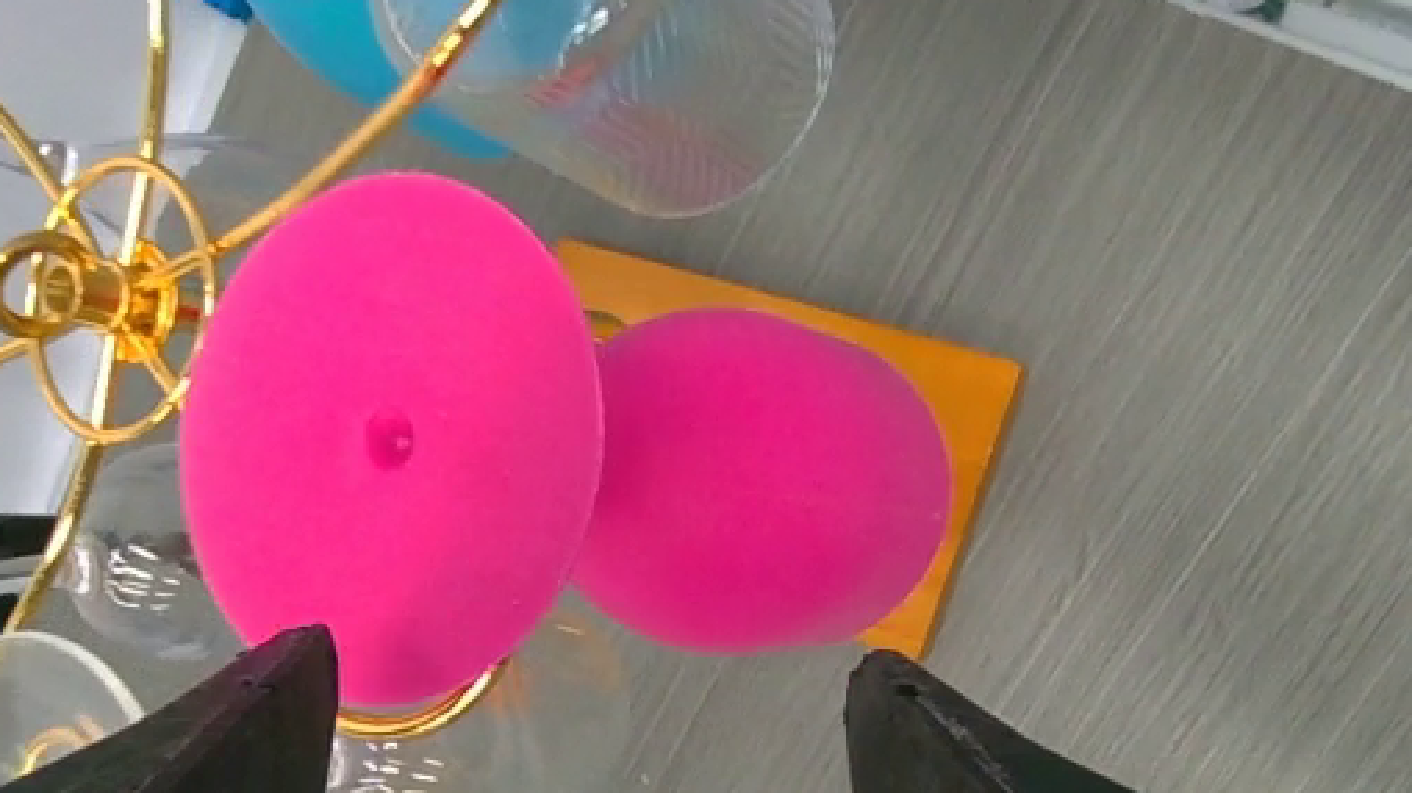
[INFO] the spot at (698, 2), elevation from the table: 286 millimeters
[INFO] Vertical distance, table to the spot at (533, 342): 343 millimeters
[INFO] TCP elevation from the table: 348 millimeters
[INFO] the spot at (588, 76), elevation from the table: 297 millimeters
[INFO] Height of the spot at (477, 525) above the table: 342 millimeters
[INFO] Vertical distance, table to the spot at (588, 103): 293 millimeters
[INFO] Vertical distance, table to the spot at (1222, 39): 0 millimeters
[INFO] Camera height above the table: 477 millimeters
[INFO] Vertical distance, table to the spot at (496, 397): 342 millimeters
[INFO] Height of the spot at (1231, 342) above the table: 0 millimeters
